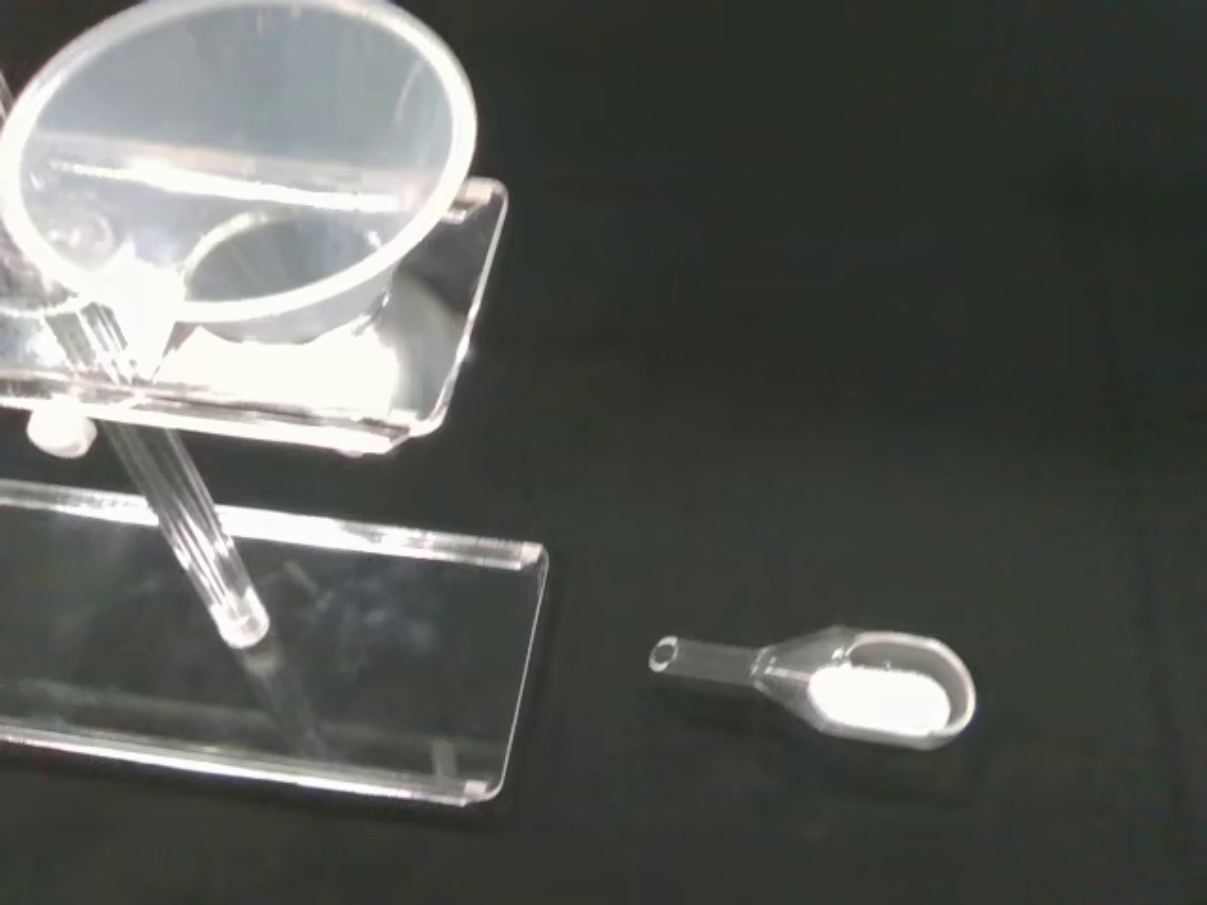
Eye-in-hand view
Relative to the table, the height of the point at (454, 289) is 18.3 cm.
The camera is 36.3 cm above the table.
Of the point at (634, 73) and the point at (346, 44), the point at (346, 44) is higher.
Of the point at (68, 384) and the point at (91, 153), the point at (91, 153) is higher.
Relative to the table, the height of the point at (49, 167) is 21.2 cm.
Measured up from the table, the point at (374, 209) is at 19.3 cm.
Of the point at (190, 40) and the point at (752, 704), the point at (190, 40) is higher.
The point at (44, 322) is 18.1 cm above the table.
